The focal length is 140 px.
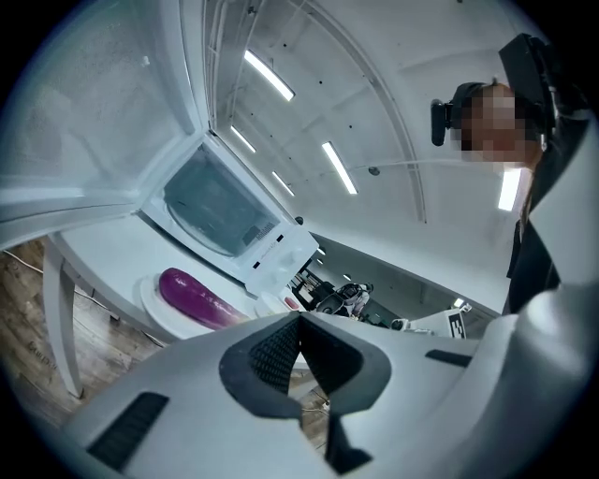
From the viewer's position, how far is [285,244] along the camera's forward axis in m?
0.386

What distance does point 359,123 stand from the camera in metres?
2.054

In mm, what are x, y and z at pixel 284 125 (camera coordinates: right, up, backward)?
(-411, 3187, -3294)

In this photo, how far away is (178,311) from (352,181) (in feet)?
9.621

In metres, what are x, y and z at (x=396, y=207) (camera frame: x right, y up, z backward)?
(2.301, 0.781, -2.940)

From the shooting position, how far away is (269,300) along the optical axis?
1.064 ft

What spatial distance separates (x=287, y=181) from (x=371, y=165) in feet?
10.885

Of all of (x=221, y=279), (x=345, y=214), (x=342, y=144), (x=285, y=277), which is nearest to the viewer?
(x=221, y=279)

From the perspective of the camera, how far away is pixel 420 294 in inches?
140.14

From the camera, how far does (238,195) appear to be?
1.547 ft

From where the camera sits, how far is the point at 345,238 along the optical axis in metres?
3.670

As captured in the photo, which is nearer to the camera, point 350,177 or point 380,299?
point 350,177

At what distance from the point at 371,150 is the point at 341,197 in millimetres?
1913

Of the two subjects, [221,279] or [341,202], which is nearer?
[221,279]

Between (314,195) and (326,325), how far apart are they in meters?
5.283

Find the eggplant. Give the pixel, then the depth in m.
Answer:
[192, 297], 0.148 m

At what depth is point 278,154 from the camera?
4.679 meters

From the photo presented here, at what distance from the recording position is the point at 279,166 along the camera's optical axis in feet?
16.637
